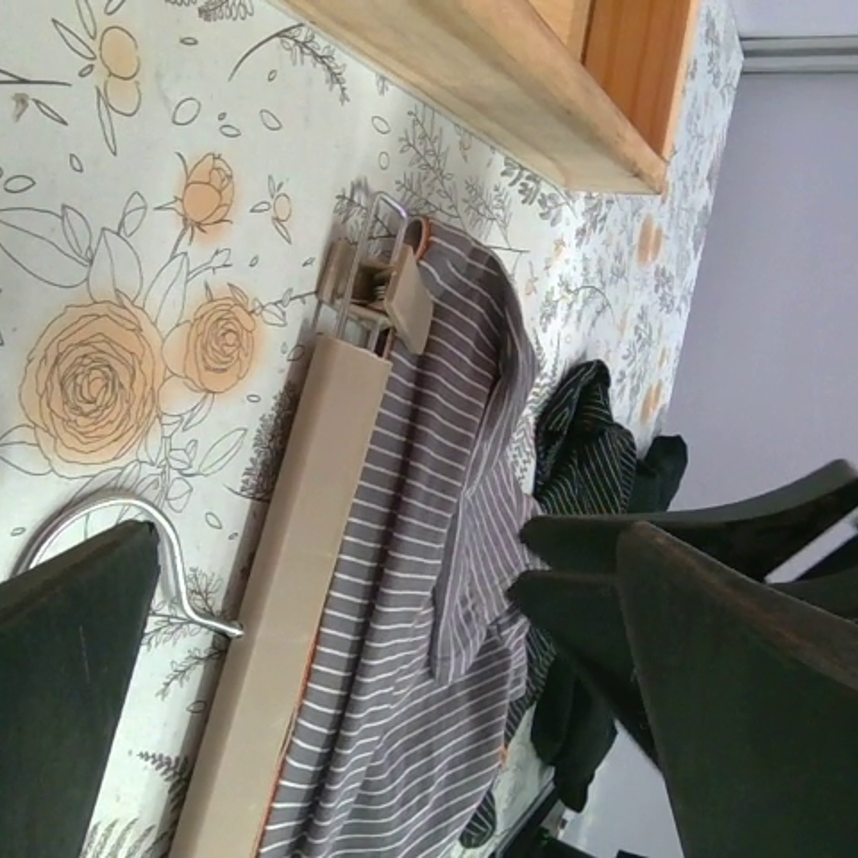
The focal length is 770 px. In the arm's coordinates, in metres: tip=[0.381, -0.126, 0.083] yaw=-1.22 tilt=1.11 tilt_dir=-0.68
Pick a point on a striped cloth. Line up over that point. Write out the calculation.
Striped cloth: pixel (454, 653)
Going straight down, the gripper lands at: (111, 455)
Offset right in the picture ≈ 0.158 m
Offset up in the picture ≈ -0.159 m
Picture right, in the arm's axes = (cos(yaw), sin(yaw)) = (cos(-1.22), sin(-1.22)) = (0.344, -0.939)
Picture up, in the arm's axes = (-sin(yaw), cos(yaw)) = (0.939, 0.344)
Move = offset right × picture right + offset up × picture up = 0.158 × (0.344, -0.939) + (-0.159) × (0.939, 0.344) = (-0.095, -0.203) m
Target = tip + move = (0.381, -0.126) + (-0.095, -0.203) = (0.286, -0.329) m
Distance to move = √((-0.095)² + (-0.203)²) = 0.224 m
Lined up before the move (within 0.02 m)? 0.224 ≥ 0.02, so no
